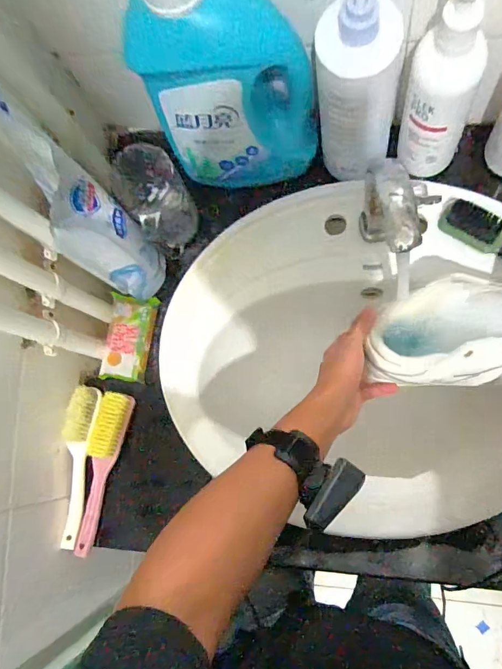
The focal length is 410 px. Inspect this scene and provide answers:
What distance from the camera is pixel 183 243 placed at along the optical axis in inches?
23.71

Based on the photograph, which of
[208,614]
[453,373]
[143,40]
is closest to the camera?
[208,614]

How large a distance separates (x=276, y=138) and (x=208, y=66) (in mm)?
99

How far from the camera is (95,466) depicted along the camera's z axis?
0.54 meters

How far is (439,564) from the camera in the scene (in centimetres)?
43.7

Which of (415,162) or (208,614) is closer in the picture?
(208,614)

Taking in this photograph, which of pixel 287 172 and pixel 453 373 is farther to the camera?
pixel 287 172

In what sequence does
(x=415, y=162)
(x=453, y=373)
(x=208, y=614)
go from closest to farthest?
(x=208, y=614)
(x=453, y=373)
(x=415, y=162)

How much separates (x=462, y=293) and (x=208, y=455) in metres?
0.37

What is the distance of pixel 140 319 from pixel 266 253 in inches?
7.32

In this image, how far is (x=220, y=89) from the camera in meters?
0.49

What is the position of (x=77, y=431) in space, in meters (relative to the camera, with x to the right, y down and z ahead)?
(-0.221, 0.138, 0.546)

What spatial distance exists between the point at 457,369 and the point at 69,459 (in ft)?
1.63

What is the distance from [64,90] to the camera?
0.58 metres

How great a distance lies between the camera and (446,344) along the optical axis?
0.46m

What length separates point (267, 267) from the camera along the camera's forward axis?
0.58 metres

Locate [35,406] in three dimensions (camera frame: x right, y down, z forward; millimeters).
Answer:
(-252, 99, 515)

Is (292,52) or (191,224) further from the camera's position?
(191,224)

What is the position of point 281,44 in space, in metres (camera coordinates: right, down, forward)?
(0.039, -0.271, 0.494)

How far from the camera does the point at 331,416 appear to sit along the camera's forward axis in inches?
15.63

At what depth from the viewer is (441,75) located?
450 mm

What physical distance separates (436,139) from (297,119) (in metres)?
0.16

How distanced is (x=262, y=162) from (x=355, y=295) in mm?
199
